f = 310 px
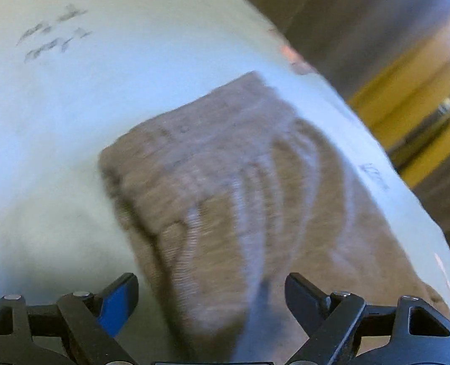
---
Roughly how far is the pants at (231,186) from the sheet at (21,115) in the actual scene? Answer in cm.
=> 13.5
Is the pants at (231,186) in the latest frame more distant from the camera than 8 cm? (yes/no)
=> Yes.
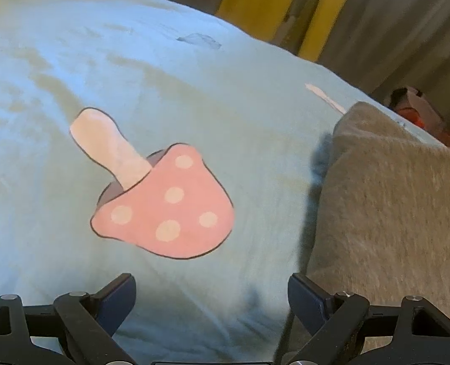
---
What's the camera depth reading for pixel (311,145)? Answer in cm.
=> 31.3
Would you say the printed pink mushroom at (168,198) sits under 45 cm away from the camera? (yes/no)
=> Yes.
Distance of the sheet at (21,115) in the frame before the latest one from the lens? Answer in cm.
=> 16.3
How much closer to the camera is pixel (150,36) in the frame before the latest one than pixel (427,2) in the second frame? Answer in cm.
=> 57.1
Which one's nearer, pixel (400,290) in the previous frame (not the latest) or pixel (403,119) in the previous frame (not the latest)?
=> pixel (400,290) in the previous frame (not the latest)
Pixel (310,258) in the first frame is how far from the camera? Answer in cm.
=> 19.4
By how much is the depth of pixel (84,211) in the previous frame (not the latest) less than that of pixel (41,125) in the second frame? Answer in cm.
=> 3.1
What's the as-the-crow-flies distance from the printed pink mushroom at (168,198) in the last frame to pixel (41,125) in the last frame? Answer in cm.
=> 10.3
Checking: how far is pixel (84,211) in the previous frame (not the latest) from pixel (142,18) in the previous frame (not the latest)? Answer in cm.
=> 21.8
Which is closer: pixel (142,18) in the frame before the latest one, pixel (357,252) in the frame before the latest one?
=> pixel (357,252) in the frame before the latest one
